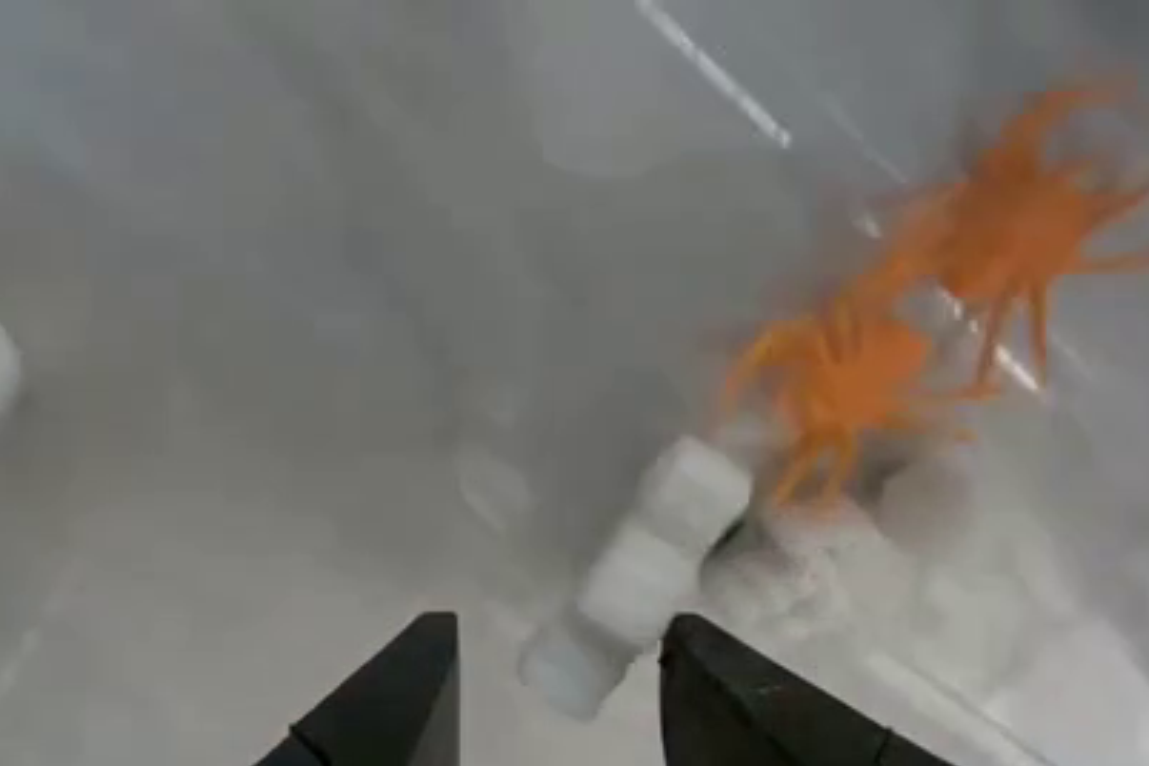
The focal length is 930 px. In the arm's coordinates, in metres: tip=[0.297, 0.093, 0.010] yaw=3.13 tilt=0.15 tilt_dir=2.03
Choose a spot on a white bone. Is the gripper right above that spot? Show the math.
White bone: pixel (627, 581)
Spot straight below the gripper: (572, 633)
Error right in the image ≈ 0.007 m
Error up in the image ≈ 0.006 m
Image right, in the arm's axes = (cos(yaw), sin(yaw)) = (cos(3.13), sin(3.13)) = (-1.000, 0.012)
Image up, in the arm's axes = (-sin(yaw), cos(yaw)) = (-0.012, -1.000)
Move = error right × image right + error up × image up = 0.007 × (-1.000, 0.012) + 0.006 × (-0.012, -1.000) = (-0.007, -0.006) m
New position = tip + move = (0.297, 0.093) + (-0.007, -0.006) = (0.290, 0.087) m
Length of the move = √((-0.007)² + (-0.006)²) = 0.009 m
Lined up (within 0.02 m)? 0.009 < 0.02, so yes
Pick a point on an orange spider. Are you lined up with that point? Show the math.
Orange spider: pixel (838, 372)
Spot straight below the gripper: (572, 633)
Error right in the image ≈ 0.034 m
Error up in the image ≈ 0.028 m
Image right, in the arm's axes = (cos(yaw), sin(yaw)) = (cos(3.13), sin(3.13)) = (-1.000, 0.012)
Image up, in the arm's axes = (-sin(yaw), cos(yaw)) = (-0.012, -1.000)
Move = error right × image right + error up × image up = 0.034 × (-1.000, 0.012) + 0.028 × (-0.012, -1.000) = (-0.034, -0.028) m
New position = tip + move = (0.297, 0.093) + (-0.034, -0.028) = (0.263, 0.065) m
Length of the move = √((-0.034)² + (-0.028)²) = 0.044 m
Lined up (within 0.02 m)? 0.044 ≥ 0.02, so no
